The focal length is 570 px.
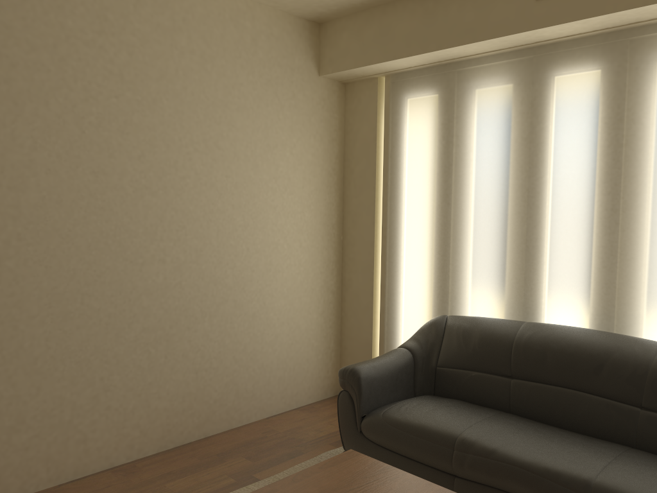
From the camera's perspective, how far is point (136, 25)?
3366 mm

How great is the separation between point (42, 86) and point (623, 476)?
132 inches

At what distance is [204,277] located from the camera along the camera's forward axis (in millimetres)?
3806

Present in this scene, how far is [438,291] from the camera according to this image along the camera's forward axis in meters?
4.08

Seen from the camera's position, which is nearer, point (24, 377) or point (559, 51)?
point (24, 377)

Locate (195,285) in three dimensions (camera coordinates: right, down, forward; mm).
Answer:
(-879, 260, 3755)

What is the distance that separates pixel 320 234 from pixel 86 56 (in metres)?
2.13

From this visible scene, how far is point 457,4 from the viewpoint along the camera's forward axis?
3.57 m

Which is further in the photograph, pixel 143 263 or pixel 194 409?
pixel 194 409

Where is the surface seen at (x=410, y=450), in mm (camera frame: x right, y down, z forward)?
(434, 1075, 2992)

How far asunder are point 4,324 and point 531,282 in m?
3.04

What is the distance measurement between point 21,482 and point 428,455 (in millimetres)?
2174

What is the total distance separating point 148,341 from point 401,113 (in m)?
2.41

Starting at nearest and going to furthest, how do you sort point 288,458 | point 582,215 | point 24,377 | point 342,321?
point 24,377 → point 582,215 → point 288,458 → point 342,321

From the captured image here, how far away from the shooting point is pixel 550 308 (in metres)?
3.51

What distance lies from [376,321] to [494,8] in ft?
7.96

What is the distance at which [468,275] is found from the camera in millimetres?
3906

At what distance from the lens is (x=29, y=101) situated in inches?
117

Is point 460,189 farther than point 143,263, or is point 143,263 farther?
point 460,189

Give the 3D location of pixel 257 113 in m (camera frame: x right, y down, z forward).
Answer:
(-0.50, -0.95, 4.04)

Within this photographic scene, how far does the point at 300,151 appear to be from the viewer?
4.36 m

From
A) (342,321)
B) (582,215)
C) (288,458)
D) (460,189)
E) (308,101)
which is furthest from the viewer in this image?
(342,321)

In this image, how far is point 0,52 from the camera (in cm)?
287
